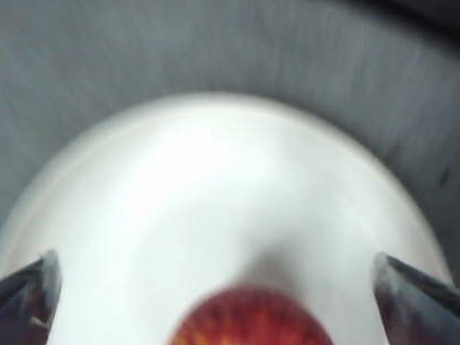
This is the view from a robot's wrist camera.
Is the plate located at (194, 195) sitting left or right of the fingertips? Easy: left.
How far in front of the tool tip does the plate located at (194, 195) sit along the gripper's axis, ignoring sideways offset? Roughly 10.5 cm.
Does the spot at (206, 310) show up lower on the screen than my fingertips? Yes.
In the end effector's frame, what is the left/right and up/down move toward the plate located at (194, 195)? Move 1.2 cm left and 2.5 cm down.
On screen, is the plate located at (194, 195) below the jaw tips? No.
